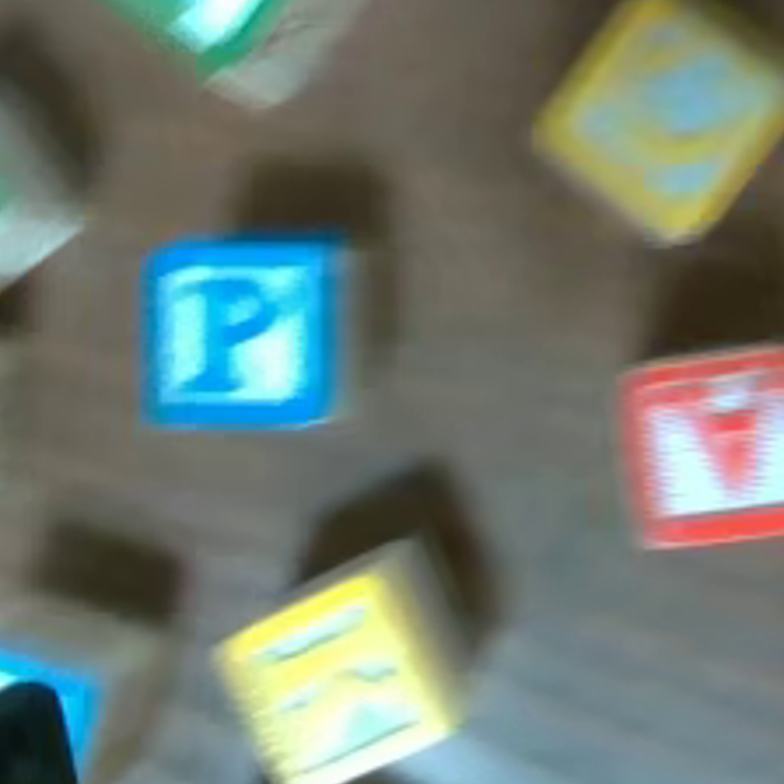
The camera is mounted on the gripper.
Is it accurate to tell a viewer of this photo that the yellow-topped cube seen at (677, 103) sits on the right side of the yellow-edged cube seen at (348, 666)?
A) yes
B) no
A
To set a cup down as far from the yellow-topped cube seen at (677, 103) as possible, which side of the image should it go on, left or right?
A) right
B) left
B
